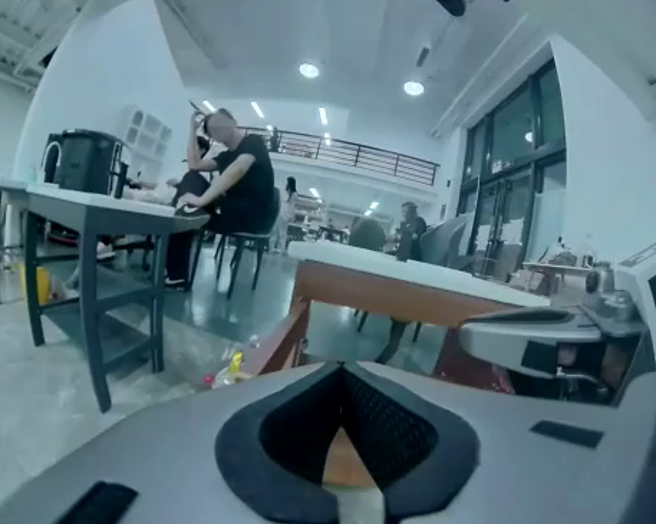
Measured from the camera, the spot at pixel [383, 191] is 573.6cm away.
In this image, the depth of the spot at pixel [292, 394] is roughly 7.2cm.
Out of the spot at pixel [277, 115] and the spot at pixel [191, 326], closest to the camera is the spot at pixel [191, 326].
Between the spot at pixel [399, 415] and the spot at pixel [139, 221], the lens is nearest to the spot at pixel [399, 415].
